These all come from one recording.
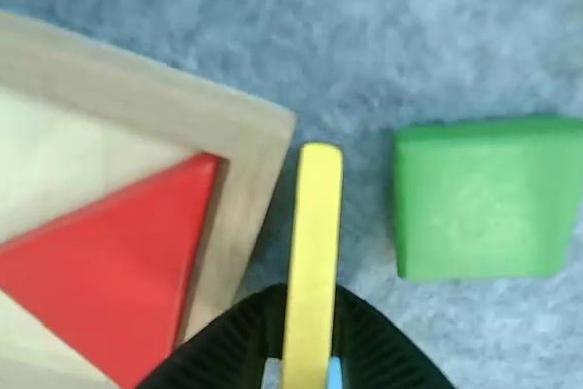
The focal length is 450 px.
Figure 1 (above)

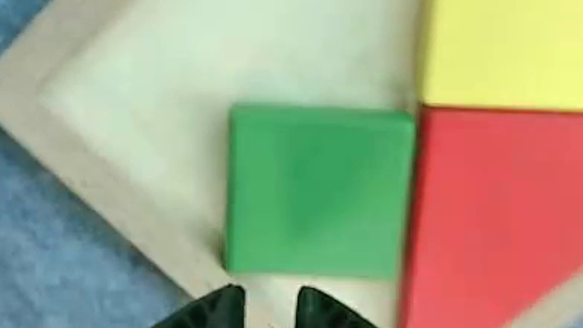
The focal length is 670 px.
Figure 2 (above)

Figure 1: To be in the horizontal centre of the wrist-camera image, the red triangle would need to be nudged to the right.
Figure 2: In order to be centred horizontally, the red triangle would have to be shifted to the left.
